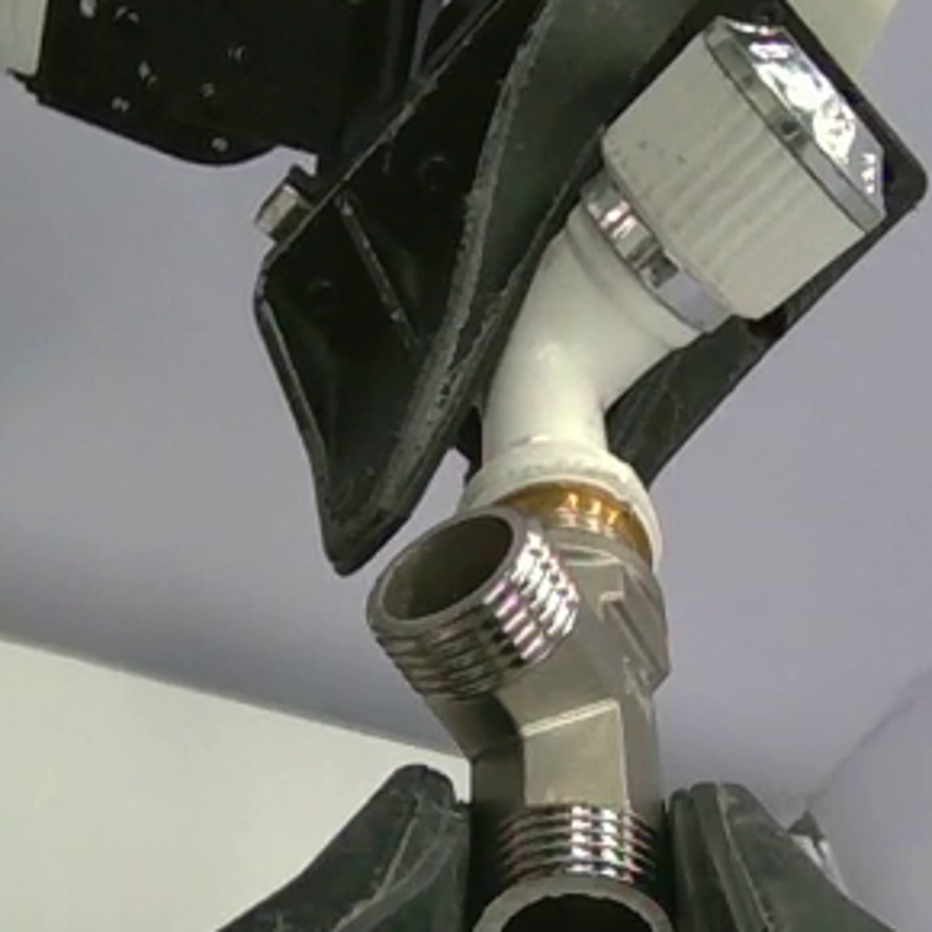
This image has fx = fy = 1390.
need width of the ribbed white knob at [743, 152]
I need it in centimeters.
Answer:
3.6
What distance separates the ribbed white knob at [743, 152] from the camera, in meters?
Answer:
0.189
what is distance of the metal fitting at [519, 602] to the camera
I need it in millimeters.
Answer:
139
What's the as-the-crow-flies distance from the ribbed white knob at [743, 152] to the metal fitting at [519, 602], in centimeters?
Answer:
8.4
